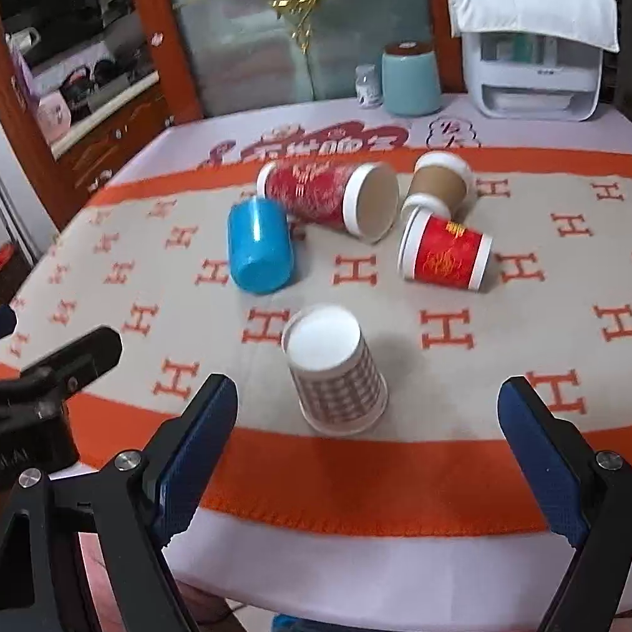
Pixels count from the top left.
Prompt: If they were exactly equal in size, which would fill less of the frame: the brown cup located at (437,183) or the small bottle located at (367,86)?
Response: the small bottle

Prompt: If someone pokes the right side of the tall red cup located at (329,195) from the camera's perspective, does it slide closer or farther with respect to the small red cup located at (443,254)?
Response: farther

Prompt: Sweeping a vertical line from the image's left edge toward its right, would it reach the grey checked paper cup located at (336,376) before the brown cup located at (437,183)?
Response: yes

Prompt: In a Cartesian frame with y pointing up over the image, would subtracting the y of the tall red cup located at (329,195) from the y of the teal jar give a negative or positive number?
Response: positive

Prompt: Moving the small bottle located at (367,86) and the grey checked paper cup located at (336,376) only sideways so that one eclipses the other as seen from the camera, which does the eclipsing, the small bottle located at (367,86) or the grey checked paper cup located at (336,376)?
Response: the grey checked paper cup

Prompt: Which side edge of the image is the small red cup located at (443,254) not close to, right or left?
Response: left

